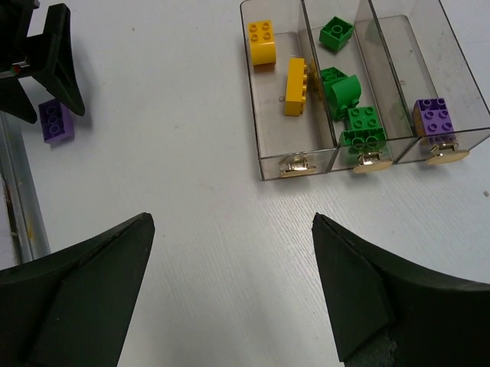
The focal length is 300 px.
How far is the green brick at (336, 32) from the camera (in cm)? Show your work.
Actual size ≈ 4.1 cm
Opposite edges: (324, 45), (347, 23)
Apparent size = sqrt((347 - 324)^2 + (45 - 23)^2) = 32 px
Depth = focal length * actual size / apparent size = 300 * 4.1 / 32 = 38.4 cm
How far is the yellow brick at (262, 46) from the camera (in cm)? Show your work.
Actual size ≈ 5.6 cm
Opposite edges: (259, 21), (264, 63)
Apparent size = sqrt((264 - 259)^2 + (63 - 21)^2) = 42 px
Depth = focal length * actual size / apparent size = 300 * 5.6 / 42 = 40.0 cm
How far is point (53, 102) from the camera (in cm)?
40.8
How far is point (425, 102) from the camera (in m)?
0.352
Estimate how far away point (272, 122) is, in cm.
38.6
